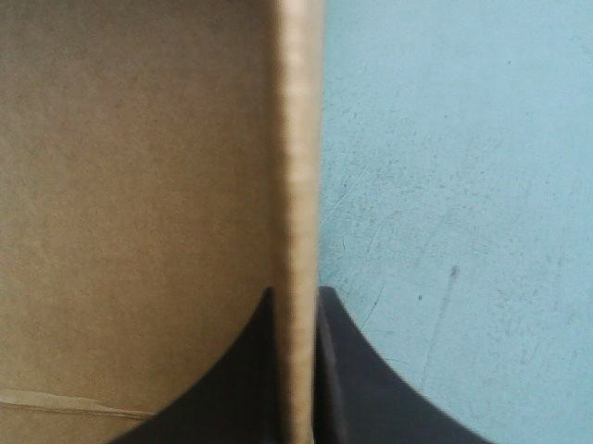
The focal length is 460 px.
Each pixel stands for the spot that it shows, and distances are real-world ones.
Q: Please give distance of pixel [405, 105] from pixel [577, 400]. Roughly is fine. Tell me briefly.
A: Straight line: 28 centimetres.
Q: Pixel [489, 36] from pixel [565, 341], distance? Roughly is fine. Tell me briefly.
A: Best guess: 29 centimetres.
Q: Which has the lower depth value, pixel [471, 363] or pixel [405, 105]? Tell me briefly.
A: Pixel [471, 363], I think.
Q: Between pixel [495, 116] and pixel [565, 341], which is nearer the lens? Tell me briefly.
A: It's pixel [565, 341].
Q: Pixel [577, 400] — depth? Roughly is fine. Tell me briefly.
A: It's roughly 36 centimetres from the lens.
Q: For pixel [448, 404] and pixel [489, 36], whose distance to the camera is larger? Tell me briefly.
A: Pixel [489, 36] sits farther back.
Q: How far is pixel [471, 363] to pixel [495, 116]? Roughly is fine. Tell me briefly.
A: 22 centimetres
